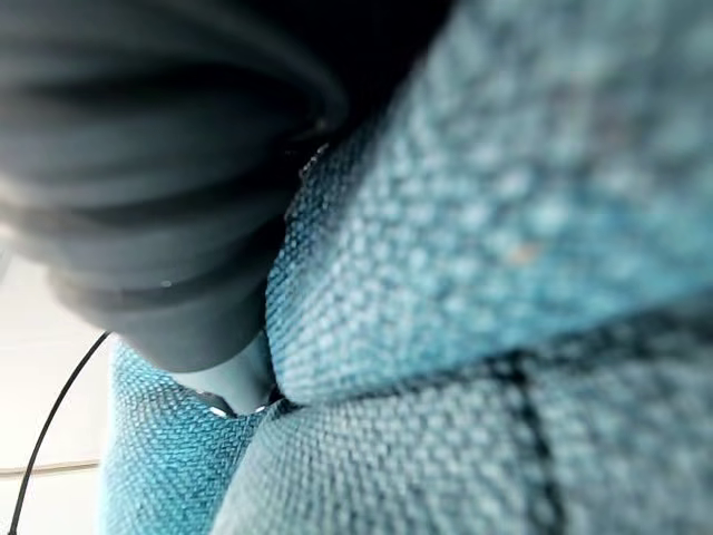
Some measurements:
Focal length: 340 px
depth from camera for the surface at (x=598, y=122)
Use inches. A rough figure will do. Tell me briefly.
Along the camera's viewing axis, the surface at (x=598, y=122) is 1 inch out.
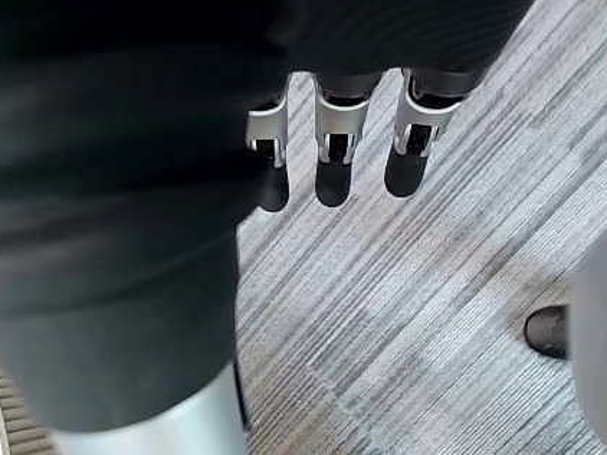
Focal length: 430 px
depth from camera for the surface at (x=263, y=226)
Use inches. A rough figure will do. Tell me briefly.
Along the camera's viewing axis, the surface at (x=263, y=226) is 28 inches out.
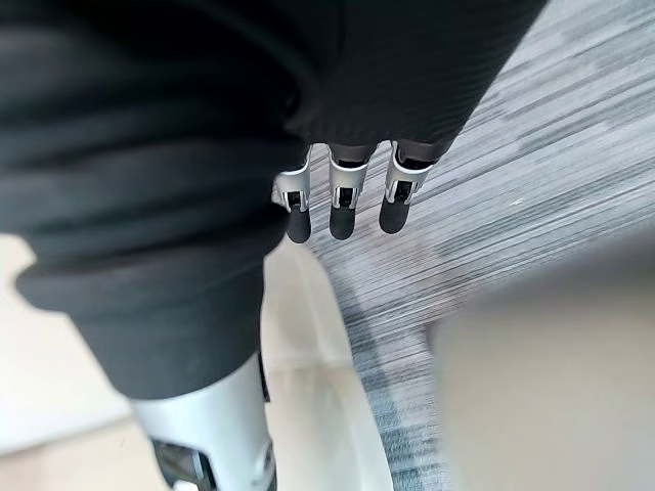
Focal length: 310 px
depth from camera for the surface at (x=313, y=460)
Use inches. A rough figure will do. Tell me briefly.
Along the camera's viewing axis, the surface at (x=313, y=460) is 12 inches out.
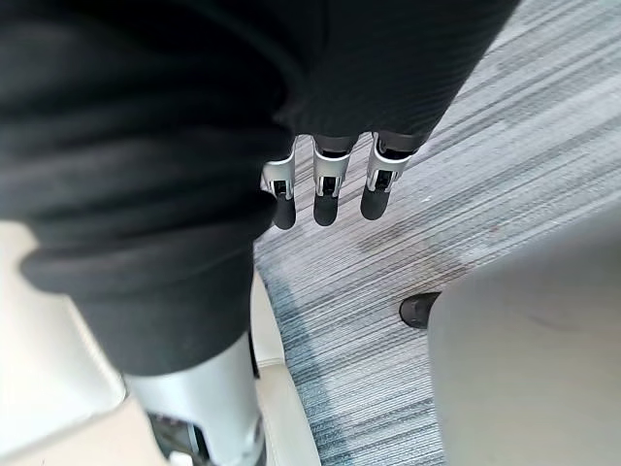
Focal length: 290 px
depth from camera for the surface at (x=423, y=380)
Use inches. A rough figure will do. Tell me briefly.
Along the camera's viewing axis, the surface at (x=423, y=380) is 21 inches out.
